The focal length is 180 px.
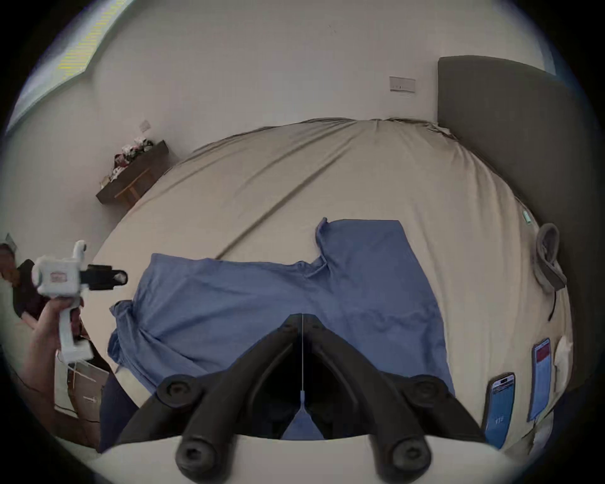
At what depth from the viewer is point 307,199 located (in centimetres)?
43.3

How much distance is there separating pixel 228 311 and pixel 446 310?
35.2 cm

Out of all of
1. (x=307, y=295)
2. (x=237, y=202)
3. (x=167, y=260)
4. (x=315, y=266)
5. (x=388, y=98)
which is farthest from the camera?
(x=388, y=98)

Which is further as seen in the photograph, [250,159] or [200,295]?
[250,159]

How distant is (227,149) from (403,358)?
1.200 meters

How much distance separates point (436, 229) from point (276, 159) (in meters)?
0.585

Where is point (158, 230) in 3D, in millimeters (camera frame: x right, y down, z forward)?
(-507, -43, 502)

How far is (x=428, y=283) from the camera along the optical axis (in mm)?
236

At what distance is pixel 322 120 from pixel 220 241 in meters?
1.065

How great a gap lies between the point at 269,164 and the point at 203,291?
50.3 cm

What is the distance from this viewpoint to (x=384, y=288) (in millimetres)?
250

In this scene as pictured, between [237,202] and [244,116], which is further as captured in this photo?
[244,116]

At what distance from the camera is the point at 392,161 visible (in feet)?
1.648

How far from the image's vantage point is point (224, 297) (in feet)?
0.954

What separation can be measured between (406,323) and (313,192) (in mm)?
360

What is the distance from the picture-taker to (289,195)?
1.500 ft

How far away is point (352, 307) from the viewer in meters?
0.243

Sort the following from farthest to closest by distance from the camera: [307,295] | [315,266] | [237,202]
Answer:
[237,202] > [315,266] > [307,295]

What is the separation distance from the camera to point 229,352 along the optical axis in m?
0.225

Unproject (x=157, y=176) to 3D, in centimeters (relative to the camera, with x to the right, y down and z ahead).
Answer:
(-142.2, -64.3, 130.1)

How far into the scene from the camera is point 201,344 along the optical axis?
236mm

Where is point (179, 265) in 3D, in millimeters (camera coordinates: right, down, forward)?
(-294, 56, 364)

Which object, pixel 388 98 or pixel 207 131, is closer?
pixel 388 98
